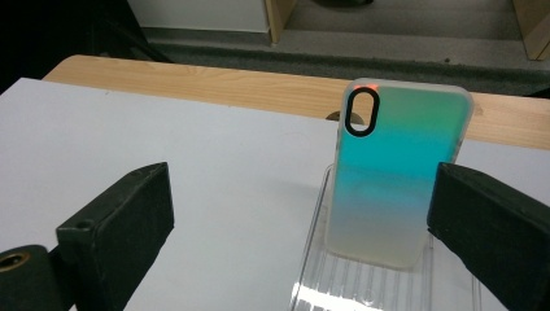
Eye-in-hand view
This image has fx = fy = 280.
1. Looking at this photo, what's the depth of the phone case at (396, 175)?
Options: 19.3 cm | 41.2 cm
19.3 cm
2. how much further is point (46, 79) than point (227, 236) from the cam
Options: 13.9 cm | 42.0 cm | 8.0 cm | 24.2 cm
24.2 cm
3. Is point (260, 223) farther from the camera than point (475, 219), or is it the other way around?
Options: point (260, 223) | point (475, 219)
point (260, 223)
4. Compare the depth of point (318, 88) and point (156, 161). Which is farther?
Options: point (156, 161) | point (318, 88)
point (318, 88)
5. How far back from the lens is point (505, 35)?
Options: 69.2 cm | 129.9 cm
129.9 cm
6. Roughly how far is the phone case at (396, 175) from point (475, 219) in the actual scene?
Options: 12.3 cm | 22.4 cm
12.3 cm
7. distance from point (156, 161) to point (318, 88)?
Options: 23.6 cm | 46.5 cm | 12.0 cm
23.6 cm
